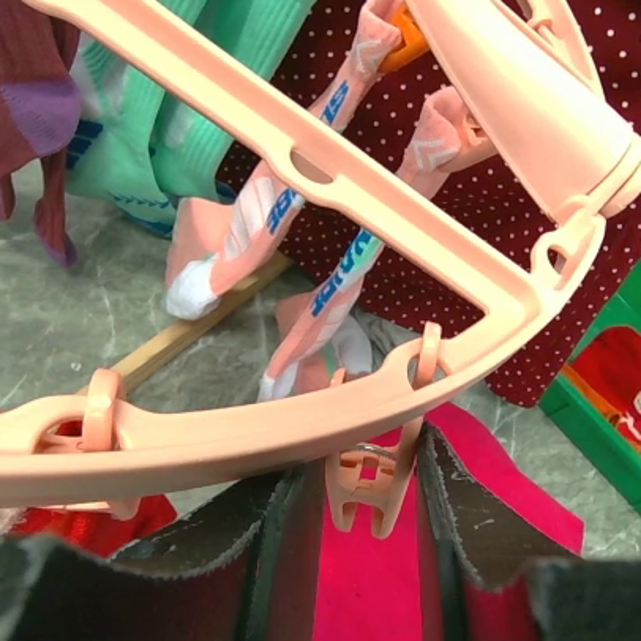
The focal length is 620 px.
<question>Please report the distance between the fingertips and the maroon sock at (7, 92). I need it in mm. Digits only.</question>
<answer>336</answer>
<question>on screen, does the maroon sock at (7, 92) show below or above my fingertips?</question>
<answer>above</answer>
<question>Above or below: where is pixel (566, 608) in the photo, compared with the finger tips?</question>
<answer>below</answer>
